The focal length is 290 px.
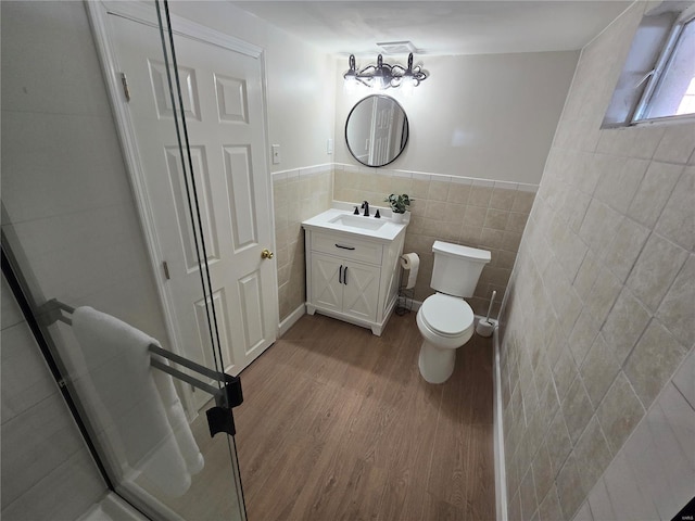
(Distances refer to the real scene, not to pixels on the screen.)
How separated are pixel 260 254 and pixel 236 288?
25 cm

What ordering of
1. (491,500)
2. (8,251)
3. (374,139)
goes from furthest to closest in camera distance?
(374,139), (491,500), (8,251)

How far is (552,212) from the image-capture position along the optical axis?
1.53 meters

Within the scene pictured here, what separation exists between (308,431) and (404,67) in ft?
8.01

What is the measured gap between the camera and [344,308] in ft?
7.74

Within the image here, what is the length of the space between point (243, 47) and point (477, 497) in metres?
2.38

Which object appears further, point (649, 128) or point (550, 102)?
point (550, 102)

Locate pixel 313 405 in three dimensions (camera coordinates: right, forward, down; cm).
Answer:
(-20, 170, 86)

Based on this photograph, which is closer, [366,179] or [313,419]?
[313,419]

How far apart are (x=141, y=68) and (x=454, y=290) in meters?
2.14

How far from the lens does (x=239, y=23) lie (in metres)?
1.36

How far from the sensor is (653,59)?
106 cm

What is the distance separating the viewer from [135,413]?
903mm

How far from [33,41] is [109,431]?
1155 mm

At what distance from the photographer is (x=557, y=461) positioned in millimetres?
868

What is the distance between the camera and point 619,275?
795 millimetres

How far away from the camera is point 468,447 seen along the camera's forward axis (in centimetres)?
151

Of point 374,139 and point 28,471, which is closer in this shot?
point 28,471

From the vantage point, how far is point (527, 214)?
6.75 feet

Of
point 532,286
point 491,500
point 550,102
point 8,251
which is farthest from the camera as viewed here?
point 550,102

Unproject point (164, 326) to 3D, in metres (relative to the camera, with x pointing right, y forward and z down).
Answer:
(-0.68, 1.07, 0.24)

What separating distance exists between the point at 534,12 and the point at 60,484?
2.50m

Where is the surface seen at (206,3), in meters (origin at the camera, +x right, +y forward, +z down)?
(-0.59, 1.20, -1.08)
